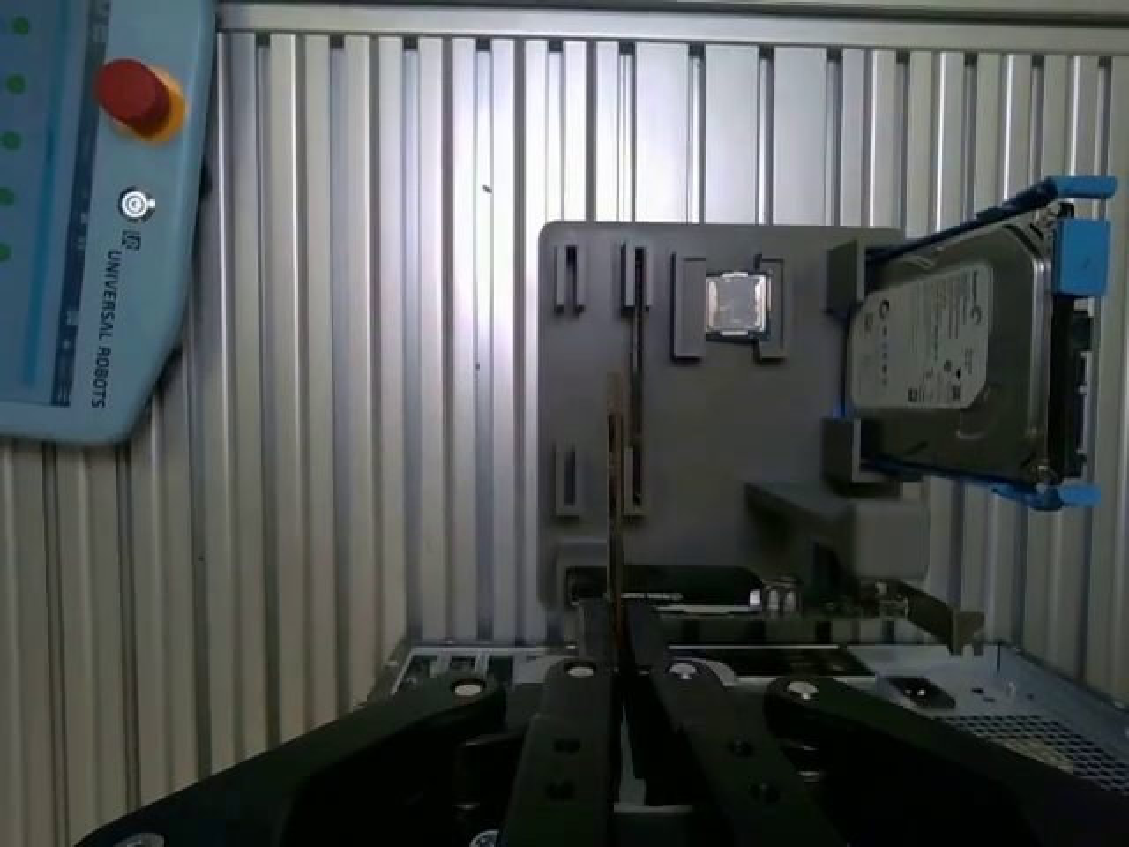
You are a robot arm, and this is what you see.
### is the square silver processor chip near (734, 292) over 70 millimeters wide
True or false?
False.

### Estimate depth: the square silver processor chip near (734, 292). Reply in plain English.
The camera is 376 millimeters from the square silver processor chip near (734, 292).

